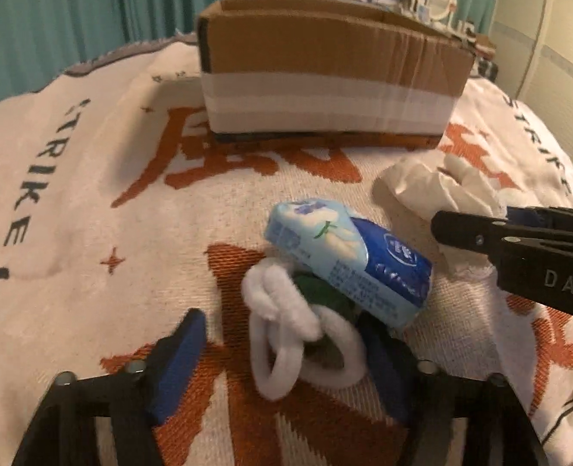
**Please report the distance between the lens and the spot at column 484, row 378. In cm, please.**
9.3 cm

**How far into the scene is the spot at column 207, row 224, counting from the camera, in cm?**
15.9 cm

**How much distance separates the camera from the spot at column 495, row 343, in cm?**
10.3 cm

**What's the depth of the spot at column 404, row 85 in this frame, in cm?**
16.1 cm

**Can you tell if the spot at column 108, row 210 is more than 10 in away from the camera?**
no

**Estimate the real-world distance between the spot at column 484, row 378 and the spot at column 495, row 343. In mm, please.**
22 mm

